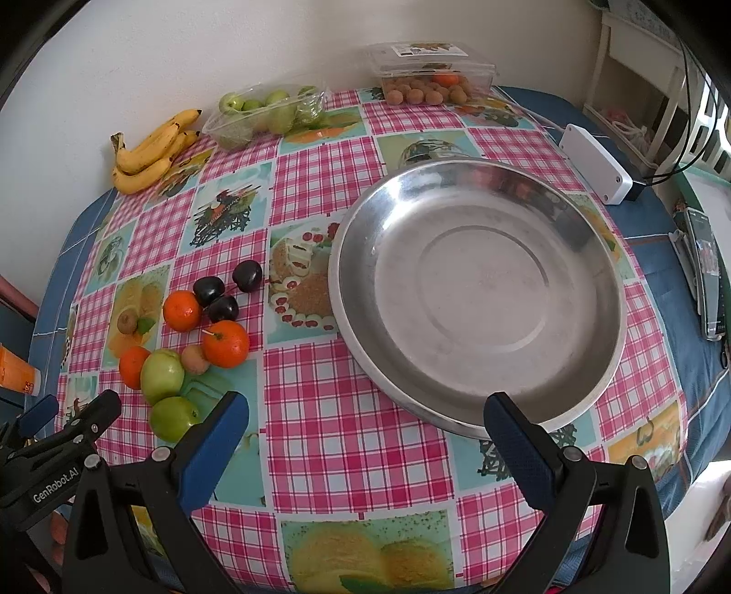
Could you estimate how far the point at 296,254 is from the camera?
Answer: About 0.235 meters.
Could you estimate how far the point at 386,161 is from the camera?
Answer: About 0.271 meters.
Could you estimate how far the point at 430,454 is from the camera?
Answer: About 0.159 meters.
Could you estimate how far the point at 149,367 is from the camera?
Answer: About 0.172 meters.
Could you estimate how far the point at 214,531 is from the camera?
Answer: About 0.144 meters.
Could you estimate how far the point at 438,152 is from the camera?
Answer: About 0.270 meters.
